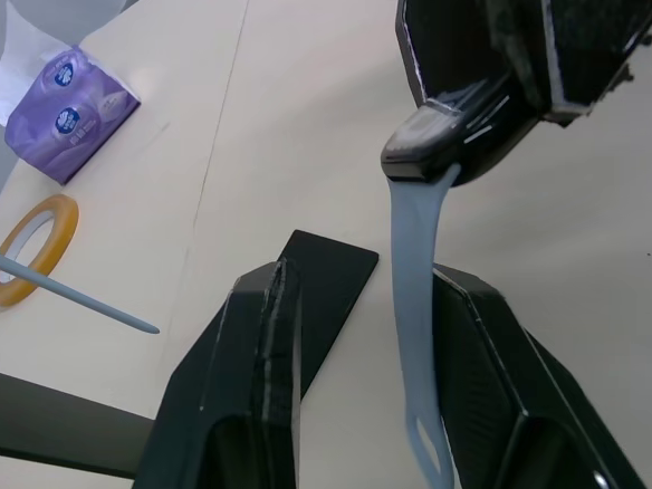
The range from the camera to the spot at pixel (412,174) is 6.8 cm.
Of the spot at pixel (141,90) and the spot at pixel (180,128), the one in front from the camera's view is the spot at pixel (180,128).
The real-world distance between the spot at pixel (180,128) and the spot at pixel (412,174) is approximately 34.4 cm.
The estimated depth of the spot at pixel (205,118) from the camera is 35.4 cm.
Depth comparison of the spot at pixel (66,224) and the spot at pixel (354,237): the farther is the spot at pixel (66,224).
